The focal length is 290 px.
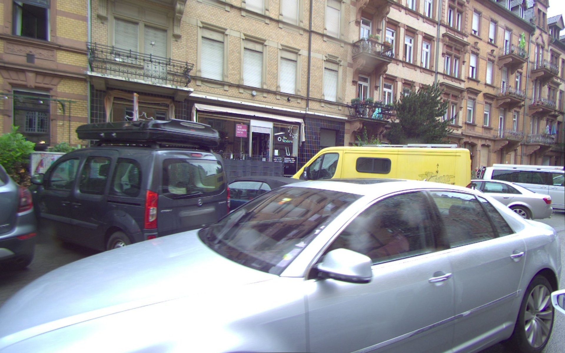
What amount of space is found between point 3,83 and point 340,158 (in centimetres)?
1184

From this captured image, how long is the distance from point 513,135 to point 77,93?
36293 mm

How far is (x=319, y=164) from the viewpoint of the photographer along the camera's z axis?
7.70 m

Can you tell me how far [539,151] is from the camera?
103 ft

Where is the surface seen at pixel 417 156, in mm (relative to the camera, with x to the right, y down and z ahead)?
(3007, -490, 6563)

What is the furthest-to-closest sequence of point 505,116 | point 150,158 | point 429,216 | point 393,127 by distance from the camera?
1. point 505,116
2. point 393,127
3. point 150,158
4. point 429,216

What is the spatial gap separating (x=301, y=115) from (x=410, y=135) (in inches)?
247

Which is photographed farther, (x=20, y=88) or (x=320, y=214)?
(x=20, y=88)

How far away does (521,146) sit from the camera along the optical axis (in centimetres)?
3014

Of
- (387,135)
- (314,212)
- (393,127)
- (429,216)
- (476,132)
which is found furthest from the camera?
(476,132)

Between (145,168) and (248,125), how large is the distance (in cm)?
1124

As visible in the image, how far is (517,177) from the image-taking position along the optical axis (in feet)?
44.7

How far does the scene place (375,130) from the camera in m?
18.7

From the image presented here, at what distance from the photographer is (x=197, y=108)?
522 inches

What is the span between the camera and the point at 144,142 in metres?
4.01

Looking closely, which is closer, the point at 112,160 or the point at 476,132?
the point at 112,160

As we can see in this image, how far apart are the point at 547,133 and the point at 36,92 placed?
137 feet

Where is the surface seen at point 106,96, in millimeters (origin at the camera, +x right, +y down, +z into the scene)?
(-7042, -3095, 11432)

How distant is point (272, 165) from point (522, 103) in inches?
1243

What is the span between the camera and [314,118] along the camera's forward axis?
1665 cm

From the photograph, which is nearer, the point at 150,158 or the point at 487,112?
the point at 150,158

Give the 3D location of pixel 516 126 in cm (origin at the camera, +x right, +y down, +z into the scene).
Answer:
(2361, -510, 2950)

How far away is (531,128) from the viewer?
31599 millimetres
